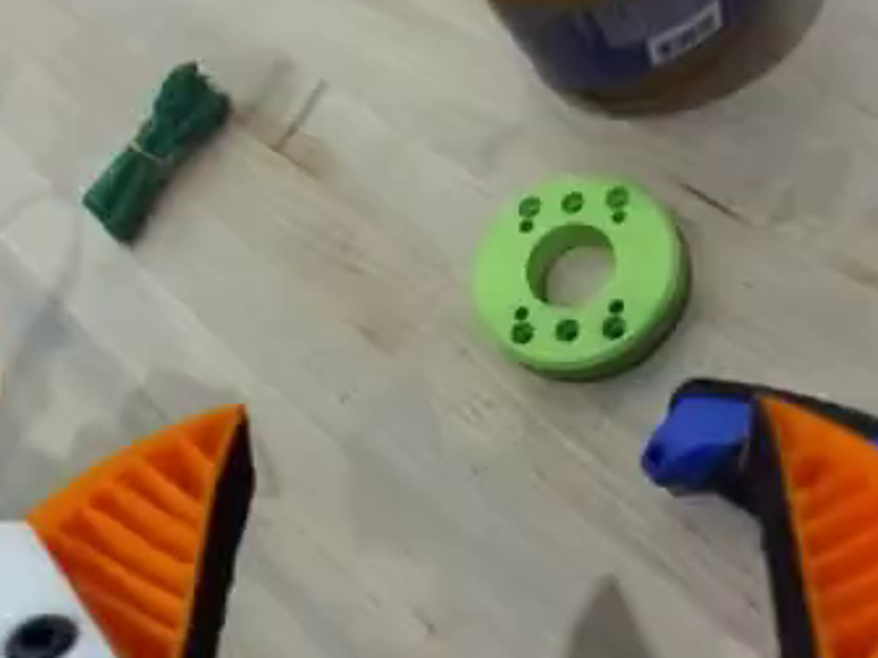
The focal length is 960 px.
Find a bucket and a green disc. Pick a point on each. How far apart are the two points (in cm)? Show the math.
Bucket: pixel (627, 27), depth ≈ 36.8 cm
Green disc: pixel (580, 342), depth ≈ 38.1 cm
Gap across the image ≈ 12.2 cm
Depth gap = 38.1 - 36.8 = 1.3 cm
Distance = √(gap across the image² + depth gap²) = √(12.2² + 1.3²) = 12.3 cm
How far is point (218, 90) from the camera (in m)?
0.517
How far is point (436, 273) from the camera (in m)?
0.441
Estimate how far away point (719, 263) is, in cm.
39.1
